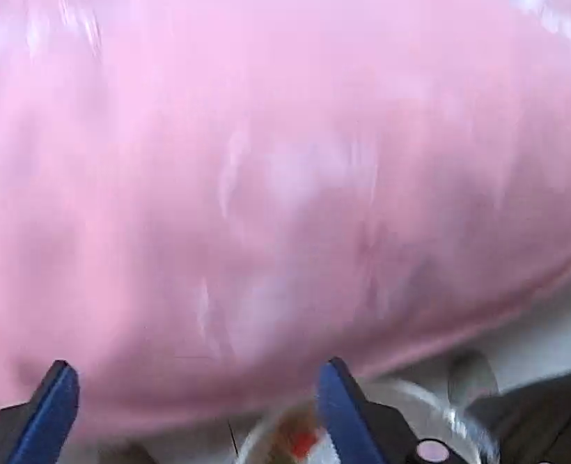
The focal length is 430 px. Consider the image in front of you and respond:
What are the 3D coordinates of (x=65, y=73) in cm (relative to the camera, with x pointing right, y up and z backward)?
(-9.9, 7.7, -17.0)

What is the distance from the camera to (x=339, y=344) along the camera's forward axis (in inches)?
8.13

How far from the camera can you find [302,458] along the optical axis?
56.5cm

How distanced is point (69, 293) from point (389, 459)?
0.424ft

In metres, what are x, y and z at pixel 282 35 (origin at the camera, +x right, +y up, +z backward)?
(0.002, 0.095, -0.191)

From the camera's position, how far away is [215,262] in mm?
163

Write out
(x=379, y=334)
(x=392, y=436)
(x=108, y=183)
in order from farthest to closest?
(x=379, y=334)
(x=108, y=183)
(x=392, y=436)

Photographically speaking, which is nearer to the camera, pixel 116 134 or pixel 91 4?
pixel 116 134

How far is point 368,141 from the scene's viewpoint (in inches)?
6.86

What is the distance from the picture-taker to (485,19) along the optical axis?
22.3 centimetres

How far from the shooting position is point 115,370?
158 millimetres

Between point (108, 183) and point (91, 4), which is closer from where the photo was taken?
point (108, 183)

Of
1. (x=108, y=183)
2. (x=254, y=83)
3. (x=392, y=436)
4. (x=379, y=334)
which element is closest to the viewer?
(x=392, y=436)

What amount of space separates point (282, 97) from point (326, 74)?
0.026 m

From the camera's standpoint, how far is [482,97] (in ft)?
0.635

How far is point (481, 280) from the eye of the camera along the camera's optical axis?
22.3cm

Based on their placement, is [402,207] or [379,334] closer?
[402,207]

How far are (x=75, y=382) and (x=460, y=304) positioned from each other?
0.208 meters

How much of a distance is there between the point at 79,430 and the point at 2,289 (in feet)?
0.284

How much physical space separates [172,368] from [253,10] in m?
0.179

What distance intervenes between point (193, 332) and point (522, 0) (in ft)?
1.029

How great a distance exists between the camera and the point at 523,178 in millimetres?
197

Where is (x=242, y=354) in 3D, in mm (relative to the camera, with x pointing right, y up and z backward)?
(-18, -53, -181)
